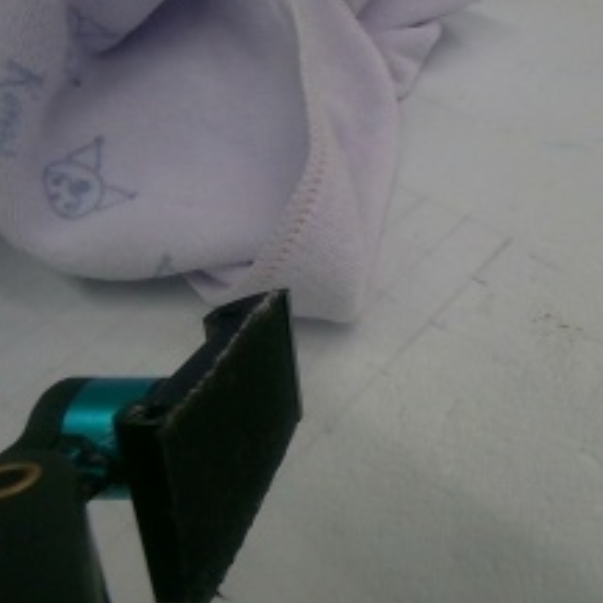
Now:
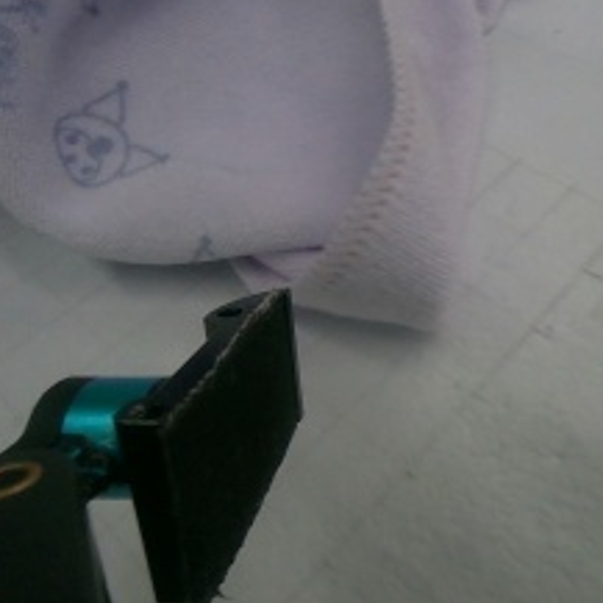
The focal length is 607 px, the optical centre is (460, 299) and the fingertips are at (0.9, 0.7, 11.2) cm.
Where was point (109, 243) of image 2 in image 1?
[87, 262]
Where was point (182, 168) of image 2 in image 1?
[147, 202]
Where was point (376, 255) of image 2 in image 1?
[298, 260]
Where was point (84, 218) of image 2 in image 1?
[66, 242]
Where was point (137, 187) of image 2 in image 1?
[110, 218]
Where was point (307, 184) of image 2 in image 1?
[247, 213]
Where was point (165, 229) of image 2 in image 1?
[133, 250]
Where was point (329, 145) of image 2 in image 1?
[267, 183]
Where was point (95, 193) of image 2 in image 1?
[75, 223]
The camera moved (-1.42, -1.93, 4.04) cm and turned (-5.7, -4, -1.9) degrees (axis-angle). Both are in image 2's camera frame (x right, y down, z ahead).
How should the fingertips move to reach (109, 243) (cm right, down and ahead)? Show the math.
In image 1: (87, 262)
Lens distortion: small
Without the rotation = (87, 262) rotated by (5.7, 4, 1.9) degrees = (141, 192)
Parallax in y = 192 - 243 = -51 px
Pixels from centre = 192 - 299 = -107 px
Depth = (focal length * move down - pixels from centre * move ahead) / parallax = (607 * (-1.93) - (-107) * 4.04) / (-51) = (-1171.51 - (-432.28)) / (-51) = -739.23 / (-51) = 14.5 cm
Right of the camera = (x - centre x) * depth / focal length = (109 - 460) * 14.5 / 607 = -8.4 cm
Down from the camera = (y - centre y) * depth / focal length = (243 - 299) * 14.5 / 607 = -1.3 cm
Offset = (right, down, depth) - fingertips = (-8.4, -1.3, 14.5) - (0.9, 0.7, 11.2) = (-9.3, -2.0, 3.3) cm
Between the fingers? no
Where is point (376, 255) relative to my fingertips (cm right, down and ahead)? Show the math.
In image 1: (298, 260)
Lens distortion: small
Without the rotation = (298, 260) rotated by (5.7, 4, 1.9) degrees = (343, 195)
Parallax in y = 195 - 255 = -60 px
Pixels from centre = 195 - 299 = -104 px
Depth = (focal length * move down - pixels from centre * move ahead) / parallax = (607 * (-1.93) - (-104) * 4.04) / (-60) = (-1171.51 - (-420.16)) / (-60) = -751.35 / (-60) = 12.5 cm
Right of the camera = (x - centre x) * depth / focal length = (376 - 460) * 12.5 / 607 = -1.7 cm
Down from the camera = (y - centre y) * depth / focal length = (255 - 299) * 12.5 / 607 = -0.9 cm
Offset = (right, down, depth) - fingertips = (-1.7, -0.9, 12.5) - (0.9, 0.7, 11.2) = (-2.6, -1.6, 1.3) cm
Between the fingers? no
